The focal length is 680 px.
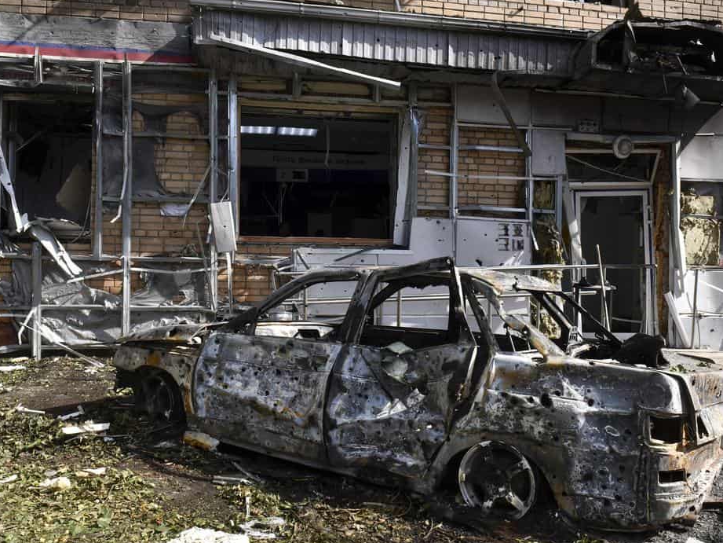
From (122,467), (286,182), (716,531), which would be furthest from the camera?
(286,182)

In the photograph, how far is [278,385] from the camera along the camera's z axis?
14.5 feet

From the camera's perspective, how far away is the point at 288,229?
364 inches

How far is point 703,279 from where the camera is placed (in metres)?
9.77

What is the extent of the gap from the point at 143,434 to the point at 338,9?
5.41 meters

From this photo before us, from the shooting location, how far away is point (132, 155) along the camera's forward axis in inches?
337

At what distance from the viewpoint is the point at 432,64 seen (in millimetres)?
8369

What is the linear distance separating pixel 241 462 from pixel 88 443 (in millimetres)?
1232

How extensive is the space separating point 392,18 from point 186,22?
2644 millimetres

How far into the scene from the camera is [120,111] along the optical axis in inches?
337

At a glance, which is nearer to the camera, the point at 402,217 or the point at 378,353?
the point at 378,353

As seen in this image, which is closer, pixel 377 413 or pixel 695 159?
pixel 377 413

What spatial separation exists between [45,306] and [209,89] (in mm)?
3361

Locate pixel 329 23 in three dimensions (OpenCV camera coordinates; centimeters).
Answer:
(-39, -297, 814)

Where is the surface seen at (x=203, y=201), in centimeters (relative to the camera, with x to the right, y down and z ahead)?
(-201, -89, 863)

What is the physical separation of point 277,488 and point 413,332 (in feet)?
5.58

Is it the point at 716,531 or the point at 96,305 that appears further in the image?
the point at 96,305

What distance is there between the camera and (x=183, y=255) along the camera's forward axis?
28.3 ft

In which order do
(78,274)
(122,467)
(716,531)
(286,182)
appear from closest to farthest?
(716,531), (122,467), (78,274), (286,182)

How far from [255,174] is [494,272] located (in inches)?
222

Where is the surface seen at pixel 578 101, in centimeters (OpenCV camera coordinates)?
(304, -238, 946)

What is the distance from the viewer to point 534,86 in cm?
914

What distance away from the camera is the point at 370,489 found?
164 inches
